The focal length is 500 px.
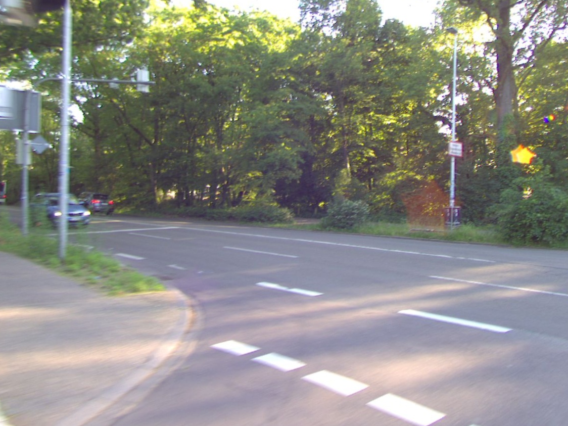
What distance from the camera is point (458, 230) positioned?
20.9 m

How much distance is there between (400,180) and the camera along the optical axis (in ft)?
104

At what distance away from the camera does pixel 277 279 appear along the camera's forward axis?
30.8 feet

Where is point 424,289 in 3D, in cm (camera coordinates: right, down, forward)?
(236, 123, 849)

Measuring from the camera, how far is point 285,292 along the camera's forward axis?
26.4 feet

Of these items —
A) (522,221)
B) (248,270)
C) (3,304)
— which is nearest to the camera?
(3,304)

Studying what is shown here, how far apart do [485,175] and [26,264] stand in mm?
24109

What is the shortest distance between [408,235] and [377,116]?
19877 millimetres

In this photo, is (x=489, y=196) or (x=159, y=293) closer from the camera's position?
(x=159, y=293)

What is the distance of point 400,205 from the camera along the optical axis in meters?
32.8

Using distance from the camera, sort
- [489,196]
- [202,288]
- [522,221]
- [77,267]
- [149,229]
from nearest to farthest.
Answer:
1. [202,288]
2. [77,267]
3. [522,221]
4. [149,229]
5. [489,196]

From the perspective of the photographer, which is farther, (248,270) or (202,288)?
(248,270)

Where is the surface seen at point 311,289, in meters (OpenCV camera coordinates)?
(0.45, 1.22, 8.36)

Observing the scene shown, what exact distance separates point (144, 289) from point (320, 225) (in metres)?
18.2

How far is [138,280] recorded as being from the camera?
8.13m

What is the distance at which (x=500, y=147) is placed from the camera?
26.4m

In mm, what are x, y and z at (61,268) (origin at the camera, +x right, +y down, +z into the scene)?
(-4326, 1030, 9648)

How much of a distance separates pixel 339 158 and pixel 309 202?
4000 millimetres

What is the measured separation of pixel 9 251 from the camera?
11.4m

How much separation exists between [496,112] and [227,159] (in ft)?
51.9

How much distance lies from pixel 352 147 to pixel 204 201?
11.8 m

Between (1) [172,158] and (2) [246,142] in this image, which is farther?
(1) [172,158]

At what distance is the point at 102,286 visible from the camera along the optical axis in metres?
8.06
